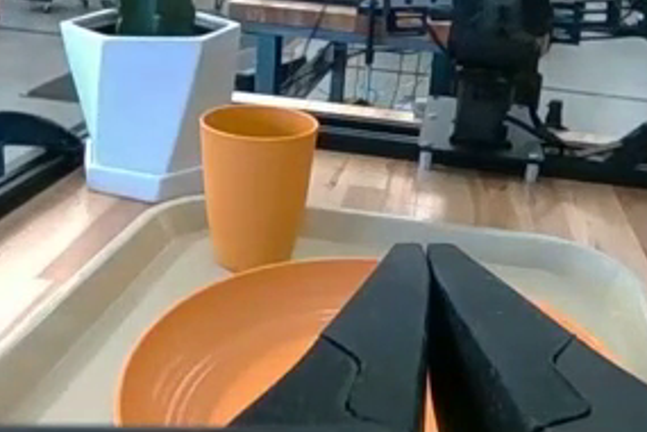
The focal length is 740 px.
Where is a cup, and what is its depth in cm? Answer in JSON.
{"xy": [259, 142], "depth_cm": 46.0}
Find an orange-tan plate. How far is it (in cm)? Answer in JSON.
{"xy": [219, 349], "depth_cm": 40.2}
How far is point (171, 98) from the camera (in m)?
0.584
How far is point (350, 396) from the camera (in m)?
0.062
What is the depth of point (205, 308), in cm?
41.1
